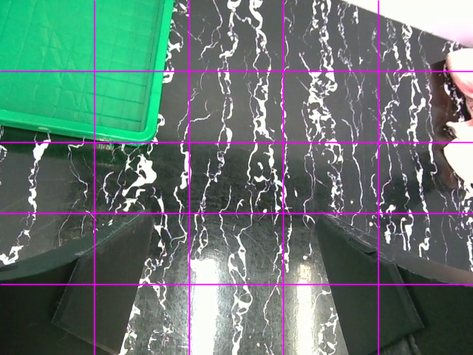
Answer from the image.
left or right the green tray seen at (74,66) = left
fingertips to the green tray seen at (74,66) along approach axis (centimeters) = 27.4
